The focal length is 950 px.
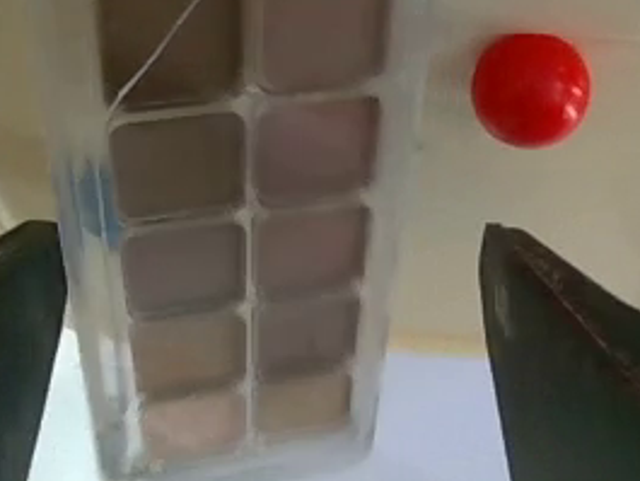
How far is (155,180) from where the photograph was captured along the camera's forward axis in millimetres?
142

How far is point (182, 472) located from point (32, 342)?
6.6 cm

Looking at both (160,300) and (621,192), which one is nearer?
(160,300)

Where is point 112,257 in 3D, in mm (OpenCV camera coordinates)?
(-33, 2, 150)

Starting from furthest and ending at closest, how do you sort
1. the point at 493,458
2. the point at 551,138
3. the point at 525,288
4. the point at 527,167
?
1. the point at 493,458
2. the point at 527,167
3. the point at 551,138
4. the point at 525,288

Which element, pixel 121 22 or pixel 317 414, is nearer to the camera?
pixel 121 22

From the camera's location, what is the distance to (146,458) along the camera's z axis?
0.183 meters

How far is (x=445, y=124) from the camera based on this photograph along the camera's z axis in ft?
0.567

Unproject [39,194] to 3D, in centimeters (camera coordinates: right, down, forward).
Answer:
(-6.2, -1.0, 20.9)

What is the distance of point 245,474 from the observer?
19.6 cm

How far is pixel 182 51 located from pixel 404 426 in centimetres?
55.8

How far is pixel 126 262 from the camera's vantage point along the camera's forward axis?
15.1 centimetres

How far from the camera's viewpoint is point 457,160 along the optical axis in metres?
0.182

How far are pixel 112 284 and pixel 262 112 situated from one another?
0.128 ft

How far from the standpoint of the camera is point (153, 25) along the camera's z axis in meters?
0.124

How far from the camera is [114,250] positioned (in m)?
0.149

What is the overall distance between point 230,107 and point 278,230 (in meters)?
0.027

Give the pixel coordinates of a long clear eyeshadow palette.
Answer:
(225, 119)

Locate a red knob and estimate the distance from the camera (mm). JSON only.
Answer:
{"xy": [530, 88], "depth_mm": 151}
